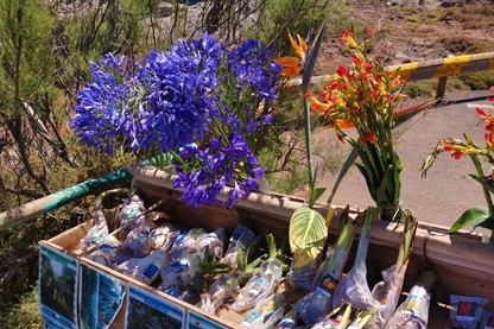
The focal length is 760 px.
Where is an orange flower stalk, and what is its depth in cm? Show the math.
Position in the image: (369, 120)
Edge pixels: (346, 30), (393, 217)
Size in the image = √((393 - 346)² + (217 - 30)²) = 193 px
Actual size ≈ 41.6 cm
Distance = focal length × actual size / size in the image = 760 × 41.6 / 193 = 163.8 cm
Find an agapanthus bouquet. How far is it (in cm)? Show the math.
Position in the image: (185, 113)
Edge pixels: (78, 99), (268, 122)
Size in the image = √((268 - 78)² + (122 - 99)²) = 191 px
Actual size ≈ 42.5 cm
Distance = focal length × actual size / size in the image = 760 × 42.5 / 191 = 169.1 cm
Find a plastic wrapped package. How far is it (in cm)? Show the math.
Position in the image: (358, 274)
Edge pixels: (350, 305), (371, 208)
Size in the image = √((371 - 350)² + (305 - 208)²) = 99 px
Actual size ≈ 21.9 cm
Distance = focal length × actual size / size in the image = 760 × 21.9 / 99 = 168.1 cm
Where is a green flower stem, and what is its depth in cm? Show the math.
Position in the image: (309, 153)
Edge pixels: (304, 96), (312, 206)
Size in the image = √((312 - 304)² + (206 - 96)²) = 110 px
Actual size ≈ 26.4 cm
Distance = focal length × actual size / size in the image = 760 × 26.4 / 110 = 182.4 cm
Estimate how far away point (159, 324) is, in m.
1.678
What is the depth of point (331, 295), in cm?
169.5
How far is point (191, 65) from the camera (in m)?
1.619
